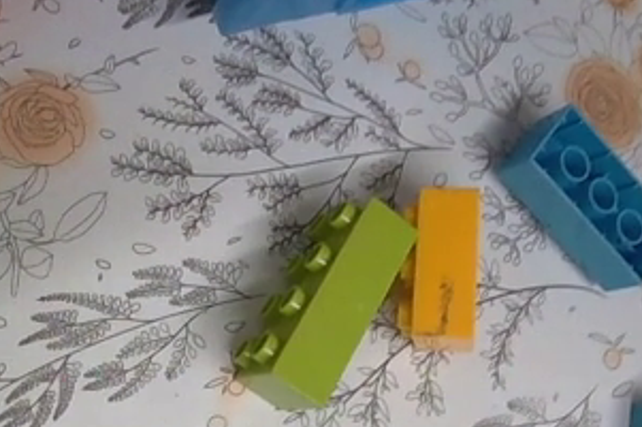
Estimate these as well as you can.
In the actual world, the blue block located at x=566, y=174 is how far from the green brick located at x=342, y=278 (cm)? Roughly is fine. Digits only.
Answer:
10
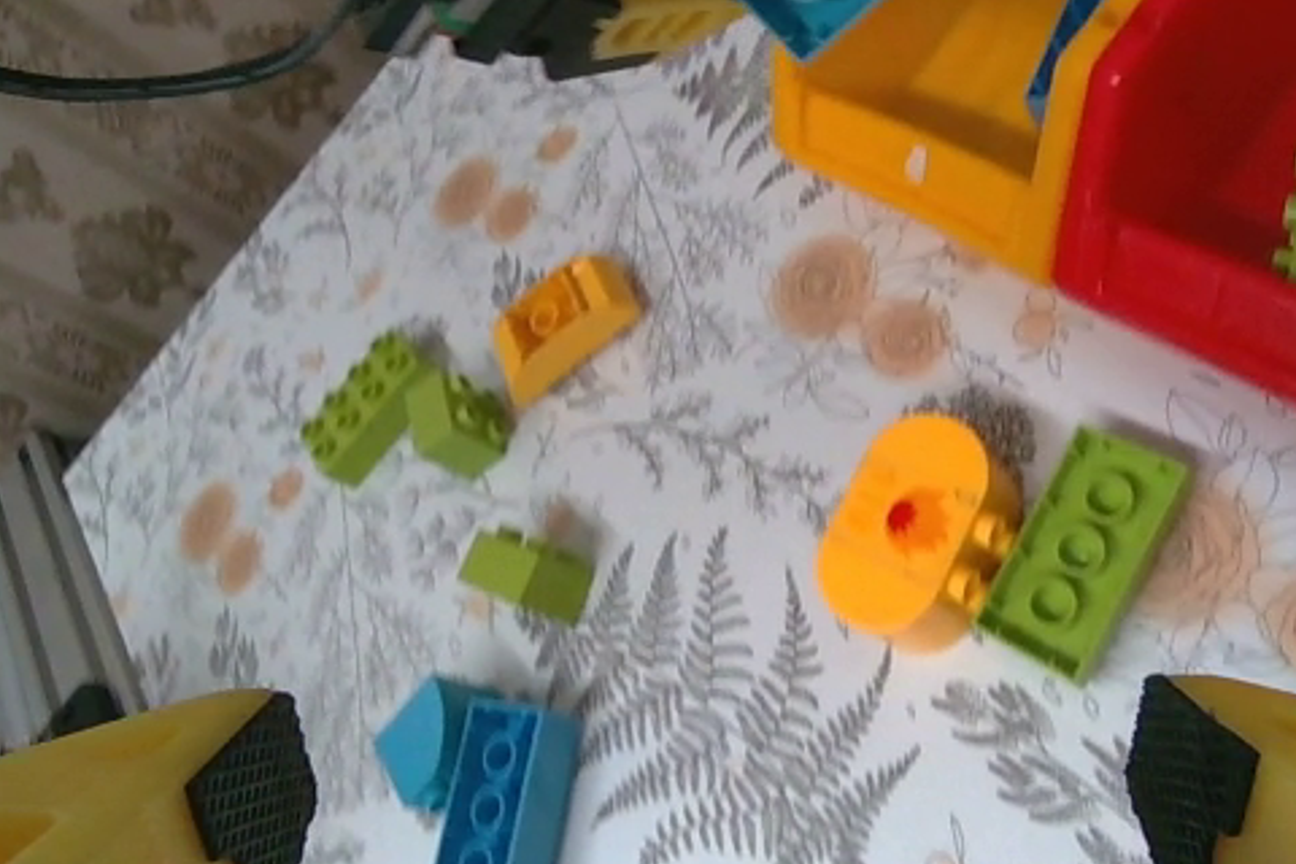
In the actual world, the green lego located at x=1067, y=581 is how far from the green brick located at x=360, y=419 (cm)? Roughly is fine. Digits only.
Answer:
30
